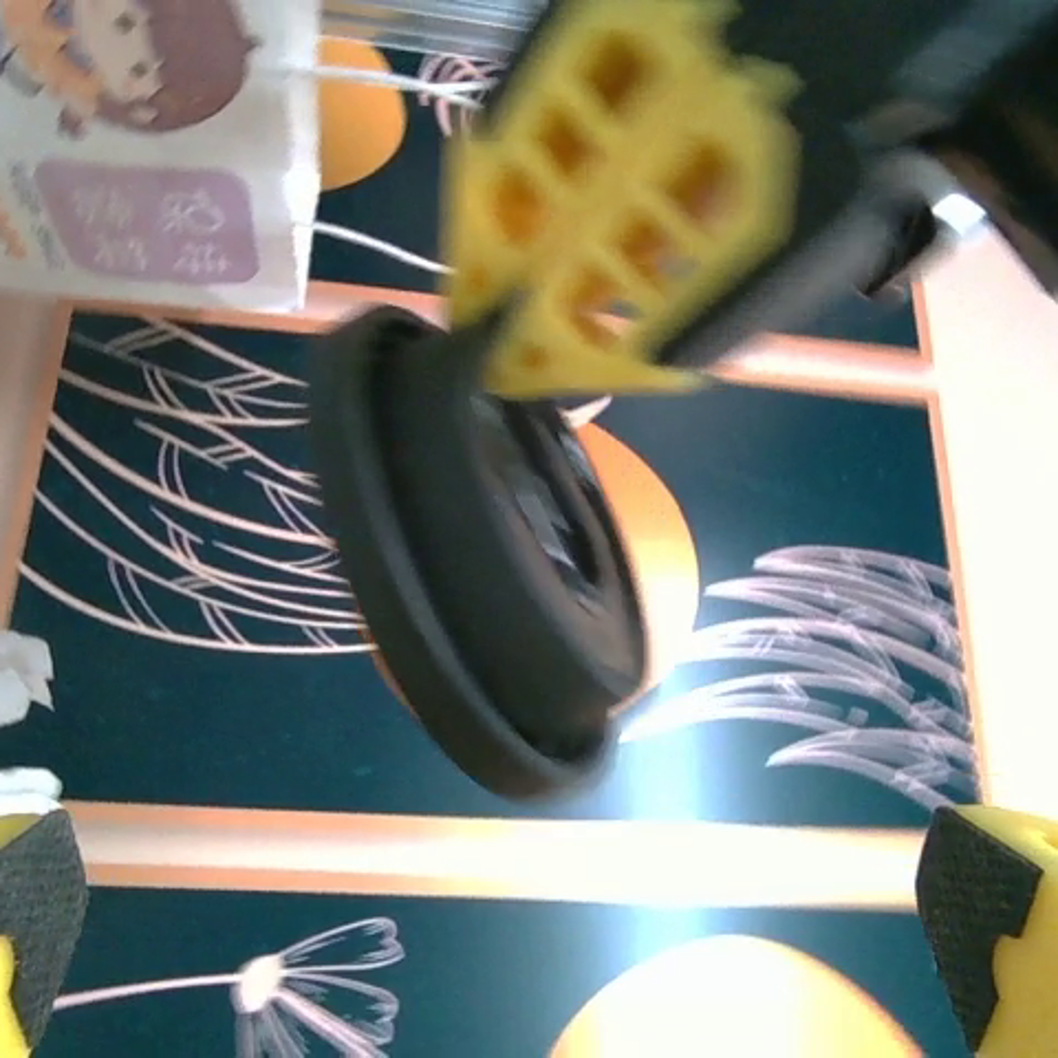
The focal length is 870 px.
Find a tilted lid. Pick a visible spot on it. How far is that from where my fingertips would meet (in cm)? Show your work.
Where the fingertips would meet: pixel (499, 859), depth ≈ 9.3 cm
Tilted lid: pixel (481, 585), depth ≈ 11.2 cm
Forward = object depth - fingertip depth = 11.2 - 9.3 = 1.9 cm
Right of the fingertips ≈ -0.2 cm
Down from the fingertips ≈ -2.8 cm
Total distance = sqrt(forward^2 + right^2 + down^2) = sqrt(1.9^2 + (-0.2)^2 + (-2.8)^2) = 3.4 cm
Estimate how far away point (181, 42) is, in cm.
30.6
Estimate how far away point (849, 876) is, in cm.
53.2
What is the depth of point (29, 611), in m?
0.507
